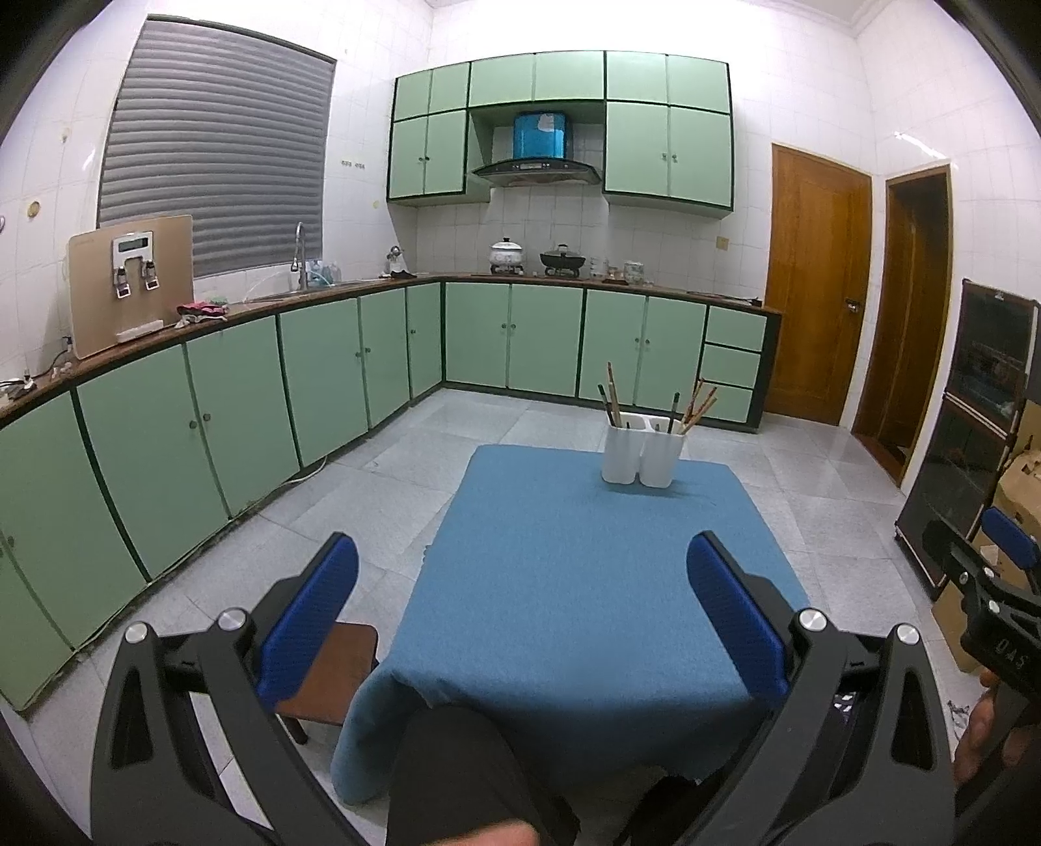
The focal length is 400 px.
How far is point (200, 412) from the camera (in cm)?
103.8
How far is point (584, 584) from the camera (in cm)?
52.3
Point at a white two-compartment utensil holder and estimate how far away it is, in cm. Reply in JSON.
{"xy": [623, 448], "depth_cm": 73.3}
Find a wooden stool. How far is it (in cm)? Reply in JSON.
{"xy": [345, 659], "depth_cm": 62.4}
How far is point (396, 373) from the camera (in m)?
2.187
